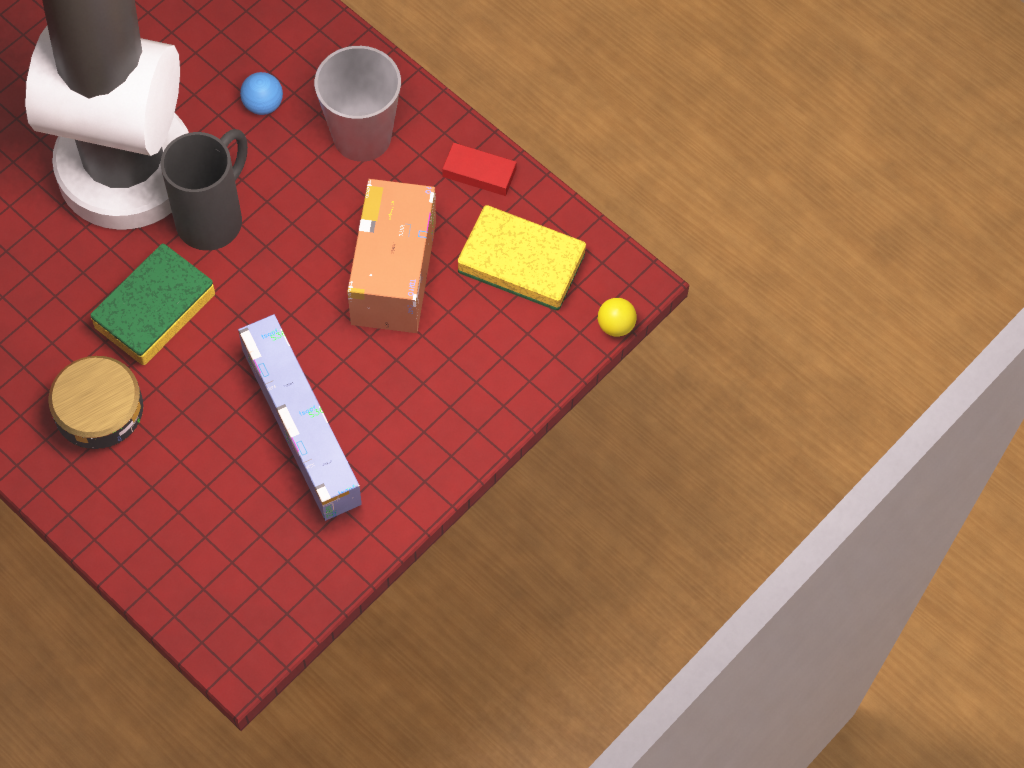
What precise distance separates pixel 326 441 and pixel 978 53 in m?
1.472

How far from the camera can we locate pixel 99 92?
195.9 cm

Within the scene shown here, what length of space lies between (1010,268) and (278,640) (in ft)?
4.514

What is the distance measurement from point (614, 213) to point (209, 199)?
39.76 inches

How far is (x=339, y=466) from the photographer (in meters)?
1.968

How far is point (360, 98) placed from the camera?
2.164 metres

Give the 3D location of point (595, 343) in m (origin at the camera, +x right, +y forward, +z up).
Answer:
(0.081, 2.080, 0.039)

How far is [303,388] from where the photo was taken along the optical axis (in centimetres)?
200.1

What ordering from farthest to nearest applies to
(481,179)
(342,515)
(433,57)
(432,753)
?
(433,57) → (432,753) → (481,179) → (342,515)

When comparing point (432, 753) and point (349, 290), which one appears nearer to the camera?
point (349, 290)

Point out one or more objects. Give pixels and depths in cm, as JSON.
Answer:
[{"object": "sponge", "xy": [521, 257], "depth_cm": 209.1}, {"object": "mug", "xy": [213, 204], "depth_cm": 204.1}]

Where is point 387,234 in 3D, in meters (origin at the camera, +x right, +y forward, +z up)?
(-0.119, 2.046, 0.143)

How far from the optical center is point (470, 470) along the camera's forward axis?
2.021 metres

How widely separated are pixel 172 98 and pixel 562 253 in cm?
40.4

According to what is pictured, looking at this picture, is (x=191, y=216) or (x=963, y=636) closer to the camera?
(x=191, y=216)

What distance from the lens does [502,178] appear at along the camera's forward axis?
2.138m

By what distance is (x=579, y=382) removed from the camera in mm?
2062

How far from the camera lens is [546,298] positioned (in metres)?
2.079
